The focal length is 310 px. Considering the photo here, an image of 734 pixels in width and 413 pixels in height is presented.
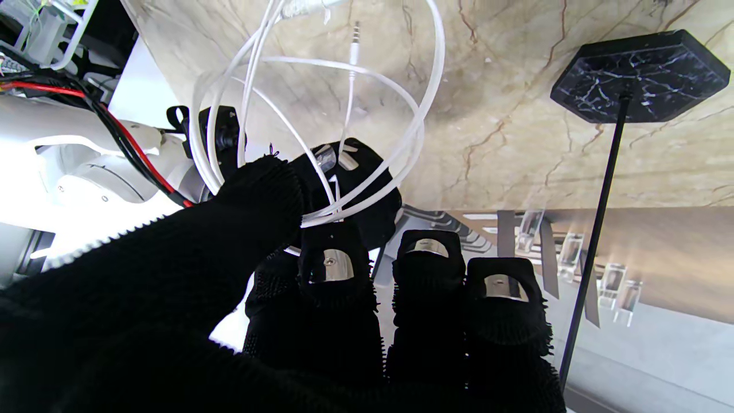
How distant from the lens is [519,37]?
8.84 inches

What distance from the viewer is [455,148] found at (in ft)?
1.471

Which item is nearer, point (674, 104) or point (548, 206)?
point (674, 104)

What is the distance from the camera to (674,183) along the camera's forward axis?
0.344 meters

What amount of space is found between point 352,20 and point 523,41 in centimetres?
13.6

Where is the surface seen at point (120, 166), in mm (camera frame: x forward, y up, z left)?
(247, 41, 189)

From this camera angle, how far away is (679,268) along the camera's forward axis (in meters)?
0.402

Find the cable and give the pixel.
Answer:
[350,101]

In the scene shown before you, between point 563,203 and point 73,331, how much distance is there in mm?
609

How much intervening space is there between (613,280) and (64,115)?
2.185 feet

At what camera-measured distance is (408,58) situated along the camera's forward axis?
0.288 metres

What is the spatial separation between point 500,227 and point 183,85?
70.8cm

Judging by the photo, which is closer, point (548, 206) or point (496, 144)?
point (496, 144)

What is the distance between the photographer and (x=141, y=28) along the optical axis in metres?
0.399

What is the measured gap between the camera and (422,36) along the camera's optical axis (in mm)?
256

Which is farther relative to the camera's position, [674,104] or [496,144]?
[496,144]

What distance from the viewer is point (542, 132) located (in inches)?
13.11

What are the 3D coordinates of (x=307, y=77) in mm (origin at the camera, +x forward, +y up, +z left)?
(387, 172, 62)
